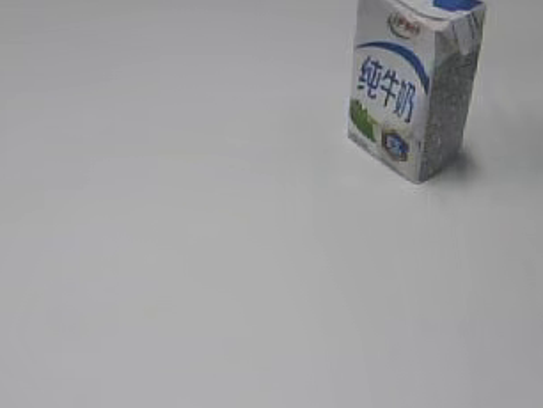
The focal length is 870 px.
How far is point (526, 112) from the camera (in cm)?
56.5
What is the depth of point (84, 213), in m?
0.507
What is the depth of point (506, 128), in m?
0.554
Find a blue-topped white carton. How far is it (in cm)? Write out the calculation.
Position in the image: (419, 32)
Edge pixels: (354, 66), (472, 79)
Span in the image = √((472 − 354)² + (79 − 66)²) = 119 px
Actual span ≈ 6.8 cm
Distance = focal length × actual span / span in the image = 870 × 6.8 / 119 = 49.7 cm
